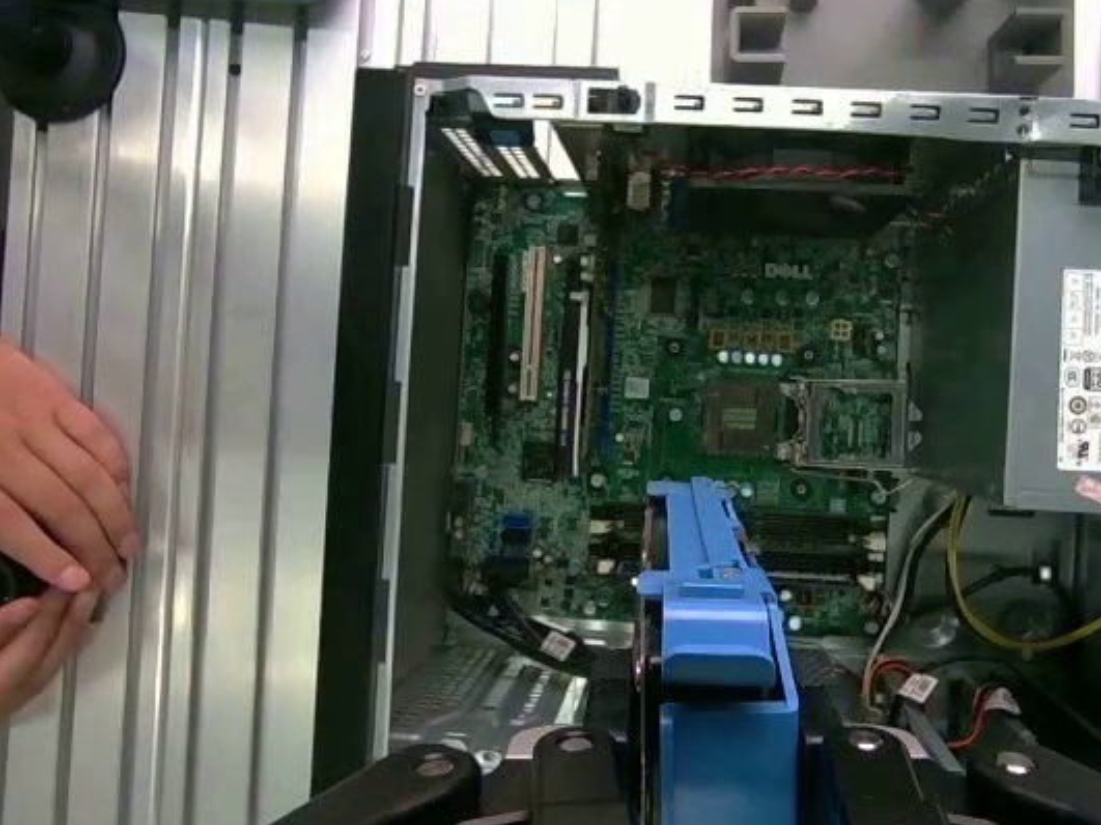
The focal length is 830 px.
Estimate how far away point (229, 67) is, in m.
0.500
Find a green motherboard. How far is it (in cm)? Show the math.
Pixel: (641, 351)
Edges: (460, 391), (903, 421)
Size in the image = √((903 - 460)² + (421 - 391)²) = 444 px
Real size ≈ 24.5 cm
Distance from the camera = focal length · real size / size in the image = 830 · 24.5 / 444 = 45.8 cm
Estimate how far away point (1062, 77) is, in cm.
47.2
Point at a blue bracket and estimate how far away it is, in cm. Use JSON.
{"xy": [728, 751], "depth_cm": 12.6}
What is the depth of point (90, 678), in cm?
49.2
